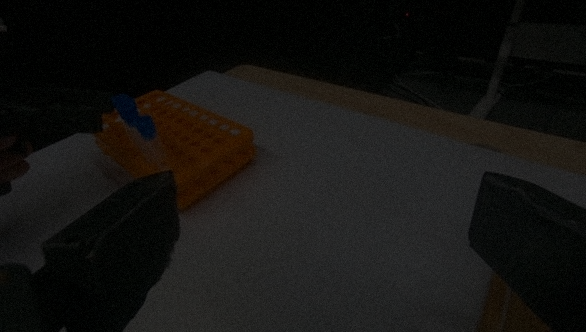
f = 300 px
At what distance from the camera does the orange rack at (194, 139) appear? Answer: The depth is 36.2 cm.
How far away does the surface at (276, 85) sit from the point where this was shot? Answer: 60.2 cm or so.
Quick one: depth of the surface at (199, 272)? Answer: The depth is 27.2 cm.
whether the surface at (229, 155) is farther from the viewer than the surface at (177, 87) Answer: No
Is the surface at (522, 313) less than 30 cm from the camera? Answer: Yes
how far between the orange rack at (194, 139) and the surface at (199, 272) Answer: Roughly 16.2 cm in a straight line.
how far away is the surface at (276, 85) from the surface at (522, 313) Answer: About 51.5 cm.
